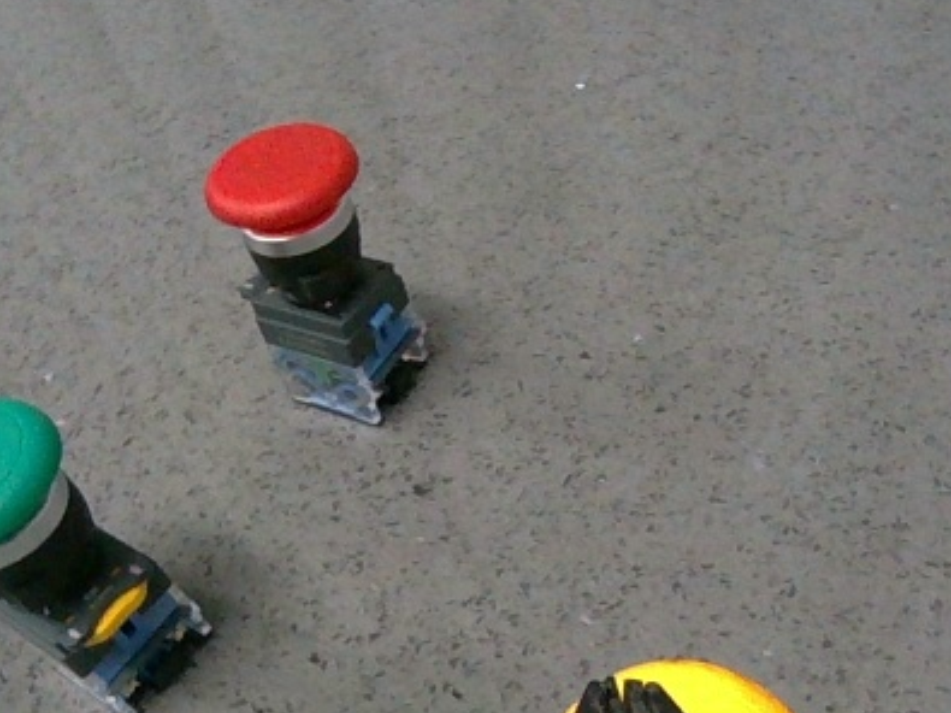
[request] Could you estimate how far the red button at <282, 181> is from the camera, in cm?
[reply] 23.5 cm
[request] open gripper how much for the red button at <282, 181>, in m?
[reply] 0.037 m
